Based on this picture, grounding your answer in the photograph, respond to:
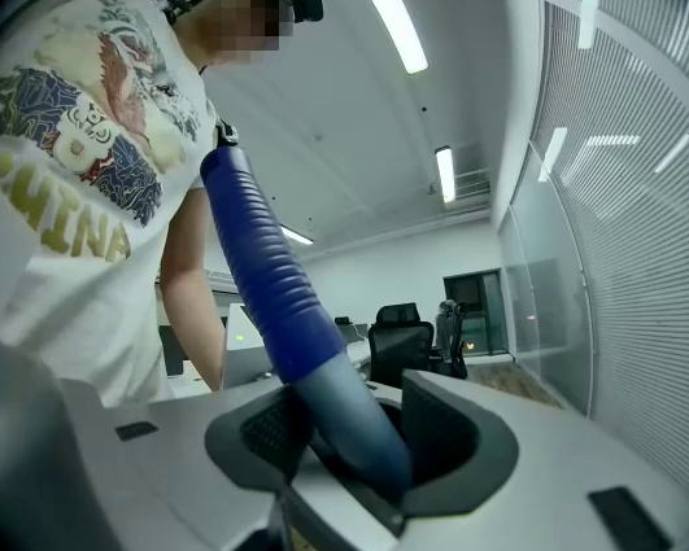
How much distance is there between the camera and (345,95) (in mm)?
2004

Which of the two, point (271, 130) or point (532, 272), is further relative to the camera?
point (271, 130)

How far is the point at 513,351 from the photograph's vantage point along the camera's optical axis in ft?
9.66

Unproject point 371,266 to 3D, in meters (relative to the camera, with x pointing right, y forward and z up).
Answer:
(0.675, 4.817, 0.226)

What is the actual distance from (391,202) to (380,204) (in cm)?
24.2

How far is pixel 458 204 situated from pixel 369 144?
2186mm

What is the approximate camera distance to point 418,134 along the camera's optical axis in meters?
2.57

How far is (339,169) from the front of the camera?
3.31 meters

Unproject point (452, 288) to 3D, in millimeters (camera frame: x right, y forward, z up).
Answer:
(2416, 4033, -290)

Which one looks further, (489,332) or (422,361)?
(489,332)

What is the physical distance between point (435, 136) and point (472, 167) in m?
1.18

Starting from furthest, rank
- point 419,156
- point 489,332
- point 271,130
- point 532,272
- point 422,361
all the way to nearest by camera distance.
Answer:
point 489,332, point 419,156, point 271,130, point 532,272, point 422,361

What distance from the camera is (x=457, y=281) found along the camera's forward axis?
3988 millimetres

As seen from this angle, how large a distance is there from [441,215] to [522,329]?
108.42 inches

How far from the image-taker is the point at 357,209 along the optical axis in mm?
4387

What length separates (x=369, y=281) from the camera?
4.80 meters

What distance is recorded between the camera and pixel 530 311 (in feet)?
6.80

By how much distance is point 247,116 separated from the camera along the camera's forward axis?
6.782 feet

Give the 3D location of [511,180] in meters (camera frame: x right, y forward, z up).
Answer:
(2.135, 1.887, 1.243)

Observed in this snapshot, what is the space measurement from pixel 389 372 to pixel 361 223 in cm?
417.3

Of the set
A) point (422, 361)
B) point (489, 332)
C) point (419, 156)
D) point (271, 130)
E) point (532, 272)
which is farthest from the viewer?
point (489, 332)

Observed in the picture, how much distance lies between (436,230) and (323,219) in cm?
272.1
